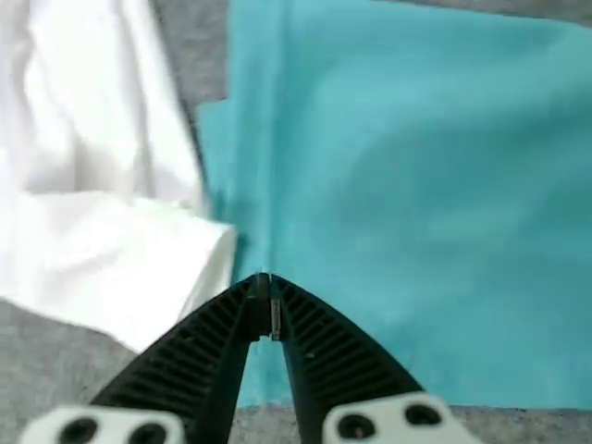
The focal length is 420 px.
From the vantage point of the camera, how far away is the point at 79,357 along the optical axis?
0.584 ft

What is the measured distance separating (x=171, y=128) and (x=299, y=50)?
5.2 cm

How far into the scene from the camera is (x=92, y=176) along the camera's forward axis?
15.4 cm

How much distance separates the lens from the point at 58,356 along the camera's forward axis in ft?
0.58

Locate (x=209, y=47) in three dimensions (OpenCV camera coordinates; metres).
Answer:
(-0.026, -0.058, 0.144)

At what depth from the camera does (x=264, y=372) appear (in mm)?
178

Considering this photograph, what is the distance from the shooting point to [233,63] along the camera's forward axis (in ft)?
0.48

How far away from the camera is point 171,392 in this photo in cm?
8.2

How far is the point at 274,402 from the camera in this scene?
0.18 m

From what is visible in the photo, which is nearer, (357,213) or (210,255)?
(210,255)

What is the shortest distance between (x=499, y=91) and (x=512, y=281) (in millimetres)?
73

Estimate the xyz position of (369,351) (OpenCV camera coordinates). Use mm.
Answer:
(18, 29, 92)

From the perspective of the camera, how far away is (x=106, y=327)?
151 millimetres

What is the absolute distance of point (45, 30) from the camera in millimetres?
142

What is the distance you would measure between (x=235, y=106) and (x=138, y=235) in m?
0.06

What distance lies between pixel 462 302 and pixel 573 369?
0.06 m

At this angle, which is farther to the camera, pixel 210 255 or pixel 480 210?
pixel 480 210

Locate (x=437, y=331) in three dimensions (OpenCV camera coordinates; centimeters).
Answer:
(6.1, 4.6, 17.1)

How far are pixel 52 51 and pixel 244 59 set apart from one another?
65 mm

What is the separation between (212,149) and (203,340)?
0.08 meters
